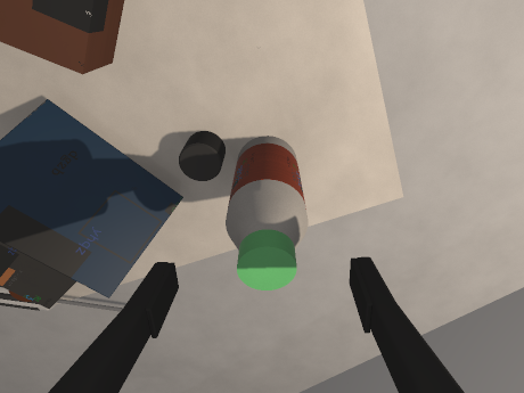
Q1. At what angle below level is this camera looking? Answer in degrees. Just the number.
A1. 57

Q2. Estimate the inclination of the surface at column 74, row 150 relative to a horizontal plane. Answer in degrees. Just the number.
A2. 46

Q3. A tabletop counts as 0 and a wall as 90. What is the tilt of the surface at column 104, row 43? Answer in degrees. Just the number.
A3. 90

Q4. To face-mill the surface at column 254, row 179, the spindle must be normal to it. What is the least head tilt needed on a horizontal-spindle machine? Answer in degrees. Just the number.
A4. 0

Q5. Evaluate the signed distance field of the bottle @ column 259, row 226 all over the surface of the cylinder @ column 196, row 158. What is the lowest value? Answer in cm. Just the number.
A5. 1.0

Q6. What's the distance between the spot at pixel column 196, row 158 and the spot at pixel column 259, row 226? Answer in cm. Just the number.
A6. 8.8

